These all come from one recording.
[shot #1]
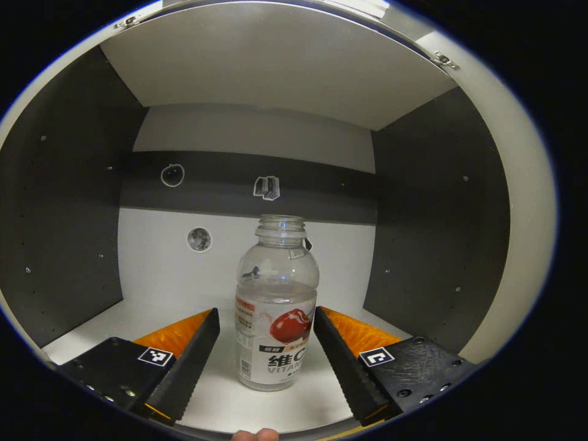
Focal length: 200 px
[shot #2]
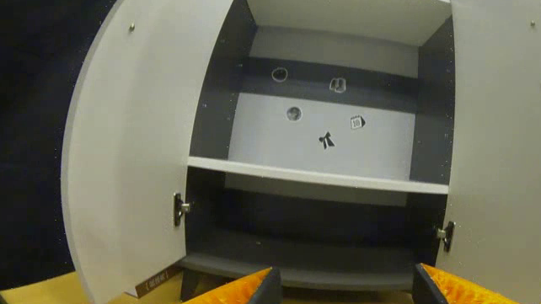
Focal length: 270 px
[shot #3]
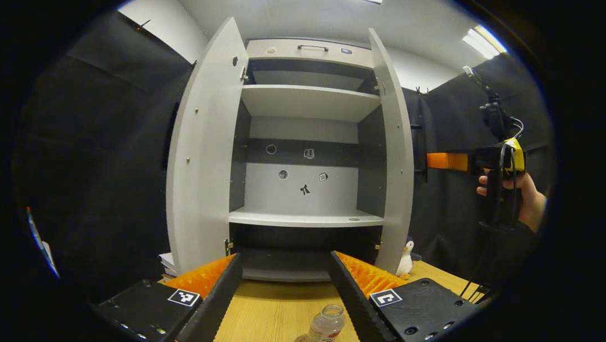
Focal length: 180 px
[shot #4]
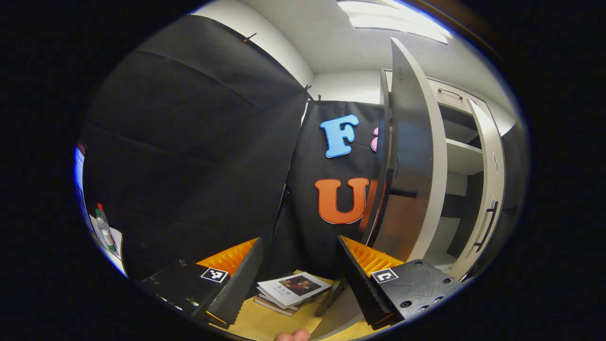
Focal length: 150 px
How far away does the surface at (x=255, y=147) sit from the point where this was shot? approx. 0.723m
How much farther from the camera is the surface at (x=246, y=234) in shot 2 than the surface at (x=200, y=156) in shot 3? 0.347m
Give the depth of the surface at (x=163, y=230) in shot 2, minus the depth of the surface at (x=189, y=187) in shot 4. -0.106m
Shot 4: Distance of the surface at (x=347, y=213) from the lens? approx. 0.836m
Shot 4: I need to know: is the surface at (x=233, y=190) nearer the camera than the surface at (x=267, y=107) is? yes
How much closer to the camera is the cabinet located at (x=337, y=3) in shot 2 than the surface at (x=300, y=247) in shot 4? 0.319m
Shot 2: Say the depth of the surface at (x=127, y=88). approx. 0.261m
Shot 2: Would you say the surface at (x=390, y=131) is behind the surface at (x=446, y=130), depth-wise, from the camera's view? yes
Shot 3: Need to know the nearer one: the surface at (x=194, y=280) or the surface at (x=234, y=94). the surface at (x=194, y=280)
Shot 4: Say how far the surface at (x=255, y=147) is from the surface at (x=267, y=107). approx. 0.271m
